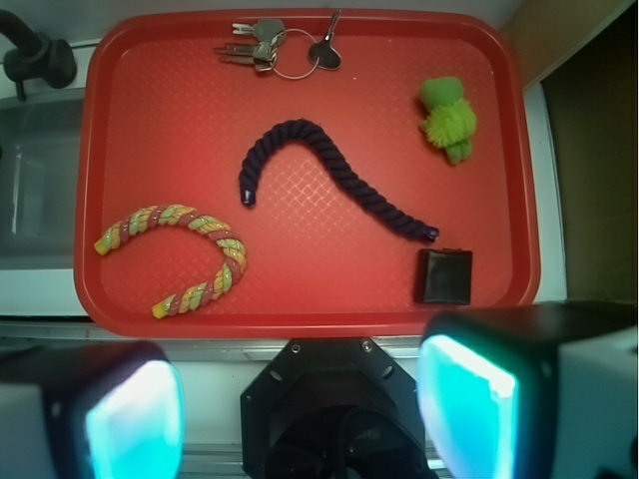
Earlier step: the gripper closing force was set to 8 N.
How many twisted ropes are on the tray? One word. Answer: Two
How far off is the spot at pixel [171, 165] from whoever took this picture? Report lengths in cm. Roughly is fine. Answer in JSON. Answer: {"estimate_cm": 30}
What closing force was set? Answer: The closing force was set to 8 N.
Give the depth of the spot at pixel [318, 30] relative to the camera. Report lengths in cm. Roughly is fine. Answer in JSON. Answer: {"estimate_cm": 31}
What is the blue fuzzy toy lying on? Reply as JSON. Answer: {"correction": "the fuzzy toy is green, not blue", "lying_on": "tray"}
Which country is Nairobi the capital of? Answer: Nairobi is the capital of Kenya.
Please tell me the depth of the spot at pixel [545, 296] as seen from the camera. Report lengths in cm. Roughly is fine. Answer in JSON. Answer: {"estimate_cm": 30}
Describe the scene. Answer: A tray holds a bunch of keys, a fuzzy toy, two twisted rope-like pieces and a boxy item. Parts of a gripper with glowing lights show along the bottom edge. A sink and a tap are partly visible at the left.
